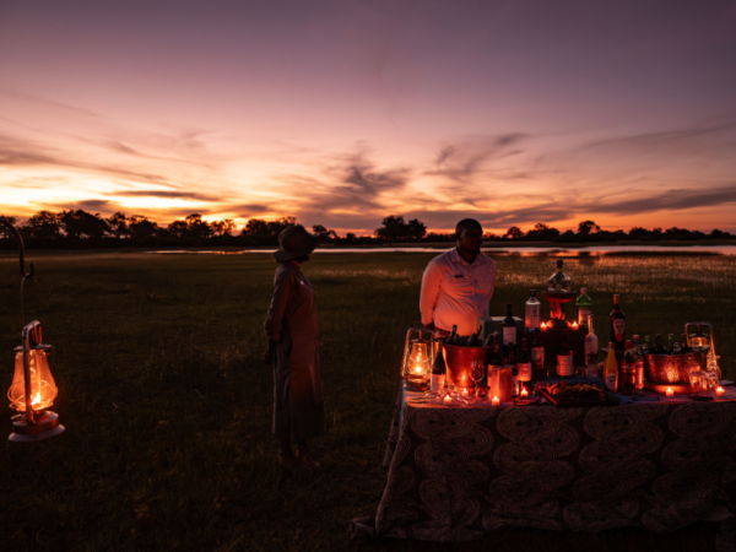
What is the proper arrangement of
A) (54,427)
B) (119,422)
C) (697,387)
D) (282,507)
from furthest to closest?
(119,422), (282,507), (697,387), (54,427)

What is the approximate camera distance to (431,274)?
19.7ft

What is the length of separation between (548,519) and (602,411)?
3.66 feet

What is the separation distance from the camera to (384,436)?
6660 millimetres

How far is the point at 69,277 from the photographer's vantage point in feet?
121

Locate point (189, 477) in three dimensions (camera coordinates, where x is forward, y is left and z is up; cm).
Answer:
(539, 215, -243)

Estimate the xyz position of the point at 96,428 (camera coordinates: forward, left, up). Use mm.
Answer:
(6984, 4233, -2379)

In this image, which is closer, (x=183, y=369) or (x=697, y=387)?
(x=697, y=387)

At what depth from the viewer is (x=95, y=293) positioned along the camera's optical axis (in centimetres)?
2606

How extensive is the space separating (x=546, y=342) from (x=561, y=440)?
999 millimetres

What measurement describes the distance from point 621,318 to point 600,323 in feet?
38.2

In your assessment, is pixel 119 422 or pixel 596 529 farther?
pixel 119 422

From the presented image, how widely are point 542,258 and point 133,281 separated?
6052cm

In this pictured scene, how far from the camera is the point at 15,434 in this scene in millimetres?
3174

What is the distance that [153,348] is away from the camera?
483 inches

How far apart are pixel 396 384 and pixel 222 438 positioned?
3.66 meters

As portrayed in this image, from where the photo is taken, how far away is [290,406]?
5055 mm

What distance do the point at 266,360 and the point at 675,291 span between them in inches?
1039

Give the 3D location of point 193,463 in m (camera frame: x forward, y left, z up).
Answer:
(5.79, 2.26, -2.42)

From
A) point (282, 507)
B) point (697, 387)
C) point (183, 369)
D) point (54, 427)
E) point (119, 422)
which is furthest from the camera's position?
point (183, 369)

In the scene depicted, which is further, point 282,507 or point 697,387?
point 282,507

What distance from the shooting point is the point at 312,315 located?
5094 millimetres

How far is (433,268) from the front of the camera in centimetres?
600
